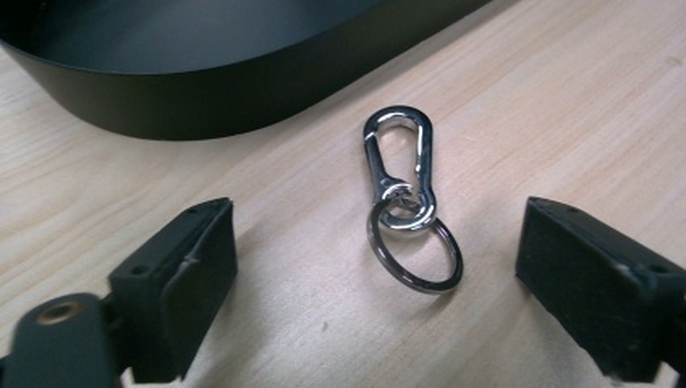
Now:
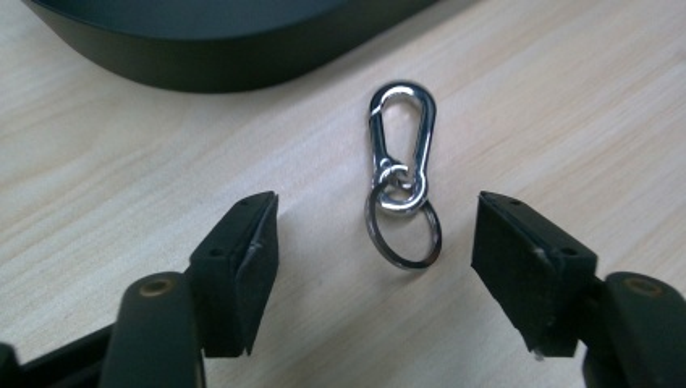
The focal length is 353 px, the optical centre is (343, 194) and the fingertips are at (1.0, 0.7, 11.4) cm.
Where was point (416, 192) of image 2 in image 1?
[424, 208]
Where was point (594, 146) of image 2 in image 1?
[612, 148]
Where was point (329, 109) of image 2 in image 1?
[323, 141]
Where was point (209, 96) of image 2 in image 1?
[200, 141]
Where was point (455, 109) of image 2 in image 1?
[452, 130]
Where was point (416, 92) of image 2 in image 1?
[409, 115]
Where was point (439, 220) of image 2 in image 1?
[455, 240]
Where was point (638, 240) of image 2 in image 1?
out of view
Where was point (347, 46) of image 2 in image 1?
[335, 81]
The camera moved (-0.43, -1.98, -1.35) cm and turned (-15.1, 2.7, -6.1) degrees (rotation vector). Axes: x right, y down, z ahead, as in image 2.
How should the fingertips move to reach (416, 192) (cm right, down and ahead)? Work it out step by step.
In image 1: (424, 208)
Lens distortion: small
Corrected for the turn = (424, 208) rotated by (15.1, -2.7, 6.1) degrees = (411, 122)
Shift in y = 122 − 192 = -70 px
Pixels from centre = 122 − 194 = -72 px
Depth = (focal length × move down − pixels from centre × move ahead) ÷ shift = (353 × (-1.98) − (-72) × (-1.35)) ÷ (-70) = (-698.94 − 97.2) ÷ (-70) = -796.14 ÷ (-70) = 11.4 cm
Right of the camera = (x − centre x) × depth ÷ focal length = (416 − 343) × 11.4 ÷ 353 = 2.4 cm
Down from the camera = (y − centre y) × depth ÷ focal length = (192 − 194) × 11.4 ÷ 353 = -0.1 cm
Offset = (right, down, depth) − fingertips = (2.4, -0.1, 11.4) − (1.0, 0.7, 11.4) = (1.4, -0.8, 0.0) cm
Between the fingers? yes
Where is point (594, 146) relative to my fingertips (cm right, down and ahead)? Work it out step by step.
In image 1: (612, 148)
Lens distortion: small
Corrected for the turn = (612, 148) rotated by (15.1, -2.7, 6.1) degrees = (610, 81)
Shift in y = 81 − 146 = -65 px
Pixels from centre = 81 − 194 = -113 px
Depth = (focal length × move down − pixels from centre × move ahead) ÷ shift = (353 × (-1.98) − (-113) × (-1.35)) ÷ (-65) = (-698.94 − 152.55) ÷ (-65) = -851.49 ÷ (-65) = 13.1 cm
Right of the camera = (x − centre x) × depth ÷ focal length = (594 − 343) × 13.1 ÷ 353 = 9.3 cm
Down from the camera = (y − centre y) × depth ÷ focal length = (146 − 194) × 13.1 ÷ 353 = -1.8 cm
Offset = (right, down, depth) − fingertips = (9.3, -1.8, 13.1) − (1.0, 0.7, 11.4) = (8.3, -2.5, 1.7) cm
Between the fingers? no
